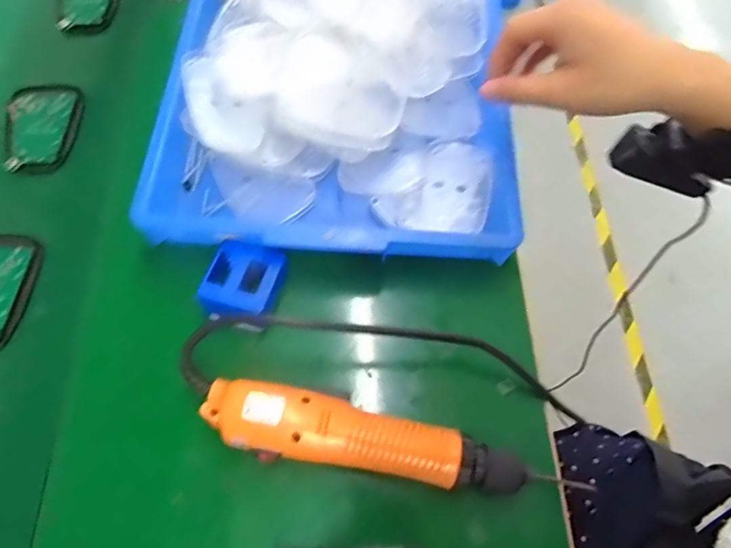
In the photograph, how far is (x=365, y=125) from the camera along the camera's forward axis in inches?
15.43

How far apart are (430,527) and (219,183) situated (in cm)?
34.8

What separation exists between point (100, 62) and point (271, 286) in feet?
1.255

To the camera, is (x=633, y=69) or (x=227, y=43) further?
(x=227, y=43)

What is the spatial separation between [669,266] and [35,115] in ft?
3.941

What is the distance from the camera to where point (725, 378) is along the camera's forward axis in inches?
45.17

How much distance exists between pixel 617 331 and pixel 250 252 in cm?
111.8

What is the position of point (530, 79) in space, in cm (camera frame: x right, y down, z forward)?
(10.5, -12.4, 30.7)

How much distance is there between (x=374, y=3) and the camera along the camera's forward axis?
1.390ft

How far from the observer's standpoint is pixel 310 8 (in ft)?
1.351

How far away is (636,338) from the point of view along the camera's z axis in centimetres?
119.1

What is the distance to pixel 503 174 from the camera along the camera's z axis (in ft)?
1.241

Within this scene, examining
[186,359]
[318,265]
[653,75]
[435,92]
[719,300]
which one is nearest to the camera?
[653,75]

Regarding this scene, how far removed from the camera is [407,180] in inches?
15.63

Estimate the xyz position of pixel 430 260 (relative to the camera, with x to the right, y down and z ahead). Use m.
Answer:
(0.052, -0.011, 0.390)

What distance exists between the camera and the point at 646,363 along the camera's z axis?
1.200 m

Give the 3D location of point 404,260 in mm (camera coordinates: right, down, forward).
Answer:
(32, -11, 391)

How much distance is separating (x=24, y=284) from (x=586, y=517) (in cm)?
50.9

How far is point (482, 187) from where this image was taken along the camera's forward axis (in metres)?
0.385

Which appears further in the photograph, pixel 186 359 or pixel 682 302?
pixel 682 302

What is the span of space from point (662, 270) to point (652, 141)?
893 mm

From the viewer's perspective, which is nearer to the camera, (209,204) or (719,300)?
(209,204)

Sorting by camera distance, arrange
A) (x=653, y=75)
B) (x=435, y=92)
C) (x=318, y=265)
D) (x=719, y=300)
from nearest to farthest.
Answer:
(x=653, y=75) → (x=318, y=265) → (x=435, y=92) → (x=719, y=300)
